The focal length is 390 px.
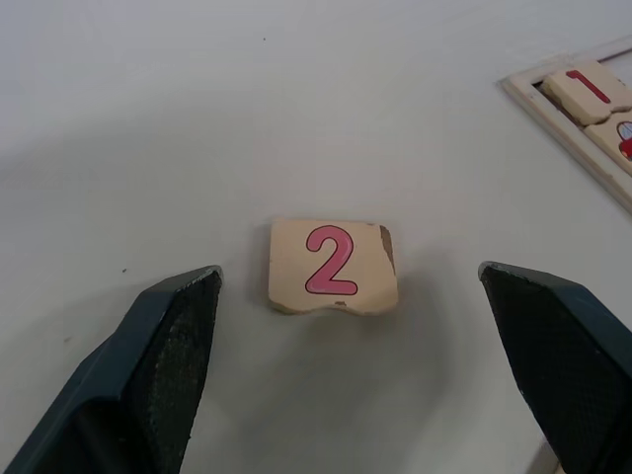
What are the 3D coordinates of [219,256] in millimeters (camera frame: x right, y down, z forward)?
(-26, 5, 107)

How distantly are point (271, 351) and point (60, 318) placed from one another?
0.051 metres

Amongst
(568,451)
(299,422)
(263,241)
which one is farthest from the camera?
(263,241)

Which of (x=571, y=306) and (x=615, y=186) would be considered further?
(x=615, y=186)

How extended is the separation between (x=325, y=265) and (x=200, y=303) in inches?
1.46

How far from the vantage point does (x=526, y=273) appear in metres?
0.086

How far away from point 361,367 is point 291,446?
0.025m

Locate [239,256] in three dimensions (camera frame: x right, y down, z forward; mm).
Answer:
(-21, 5, 107)

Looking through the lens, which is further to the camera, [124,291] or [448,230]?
[448,230]

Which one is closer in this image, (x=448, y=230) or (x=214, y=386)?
(x=214, y=386)

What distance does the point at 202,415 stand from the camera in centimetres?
8.7

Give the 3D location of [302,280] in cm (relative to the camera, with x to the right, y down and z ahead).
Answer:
(-0.4, 1.2, 10.6)

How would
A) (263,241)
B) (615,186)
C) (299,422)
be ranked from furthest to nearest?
(615,186), (263,241), (299,422)

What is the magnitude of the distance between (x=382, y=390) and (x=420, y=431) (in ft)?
0.041

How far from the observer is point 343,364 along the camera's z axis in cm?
9.7

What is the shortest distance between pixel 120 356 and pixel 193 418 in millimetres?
27

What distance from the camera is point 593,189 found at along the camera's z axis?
0.141m

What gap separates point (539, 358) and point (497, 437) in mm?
30

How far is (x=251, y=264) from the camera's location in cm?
10.7

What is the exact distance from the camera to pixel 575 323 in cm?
6.6

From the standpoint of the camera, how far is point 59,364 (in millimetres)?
88

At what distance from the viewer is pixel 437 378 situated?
0.099 m

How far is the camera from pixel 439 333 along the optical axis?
4.14 inches
